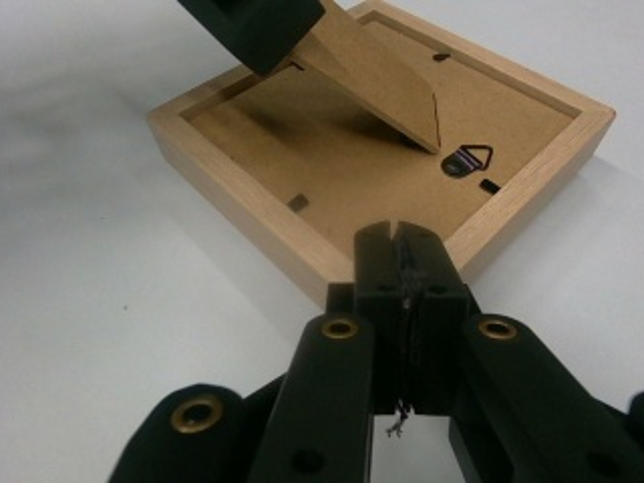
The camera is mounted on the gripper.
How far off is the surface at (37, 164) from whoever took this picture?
Roughly 19.2 cm.
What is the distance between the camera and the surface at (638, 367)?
I'd say 12.4 cm.
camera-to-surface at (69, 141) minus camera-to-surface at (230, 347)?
The surface at (69, 141) sits 6.2 cm further back.
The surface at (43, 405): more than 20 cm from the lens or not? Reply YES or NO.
NO
